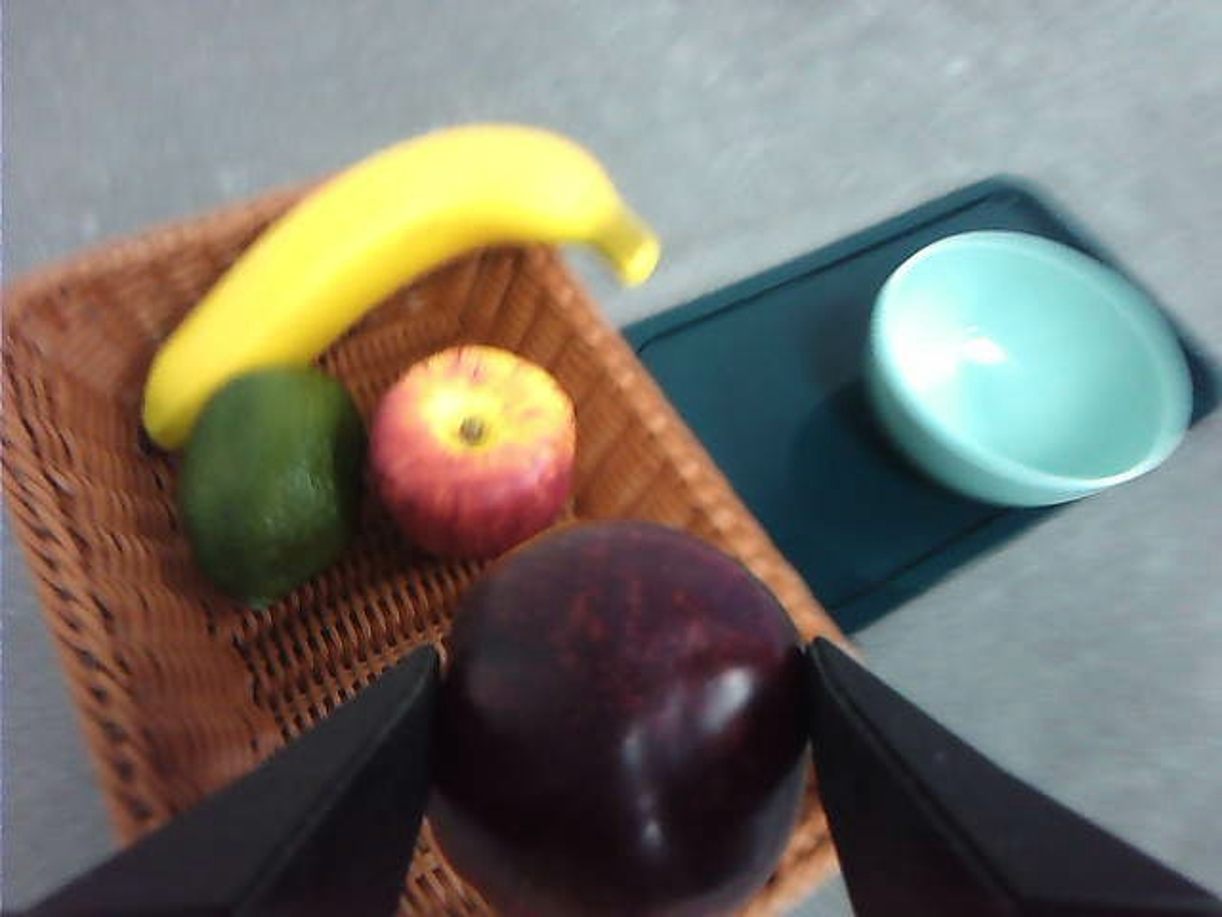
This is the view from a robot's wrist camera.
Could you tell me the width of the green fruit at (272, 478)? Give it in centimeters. Approximately 5.6cm.
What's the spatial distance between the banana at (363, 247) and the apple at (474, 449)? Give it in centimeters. approx 9.1cm
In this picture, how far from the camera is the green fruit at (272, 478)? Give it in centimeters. 27.5cm.
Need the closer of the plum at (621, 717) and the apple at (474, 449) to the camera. Looks like the plum.
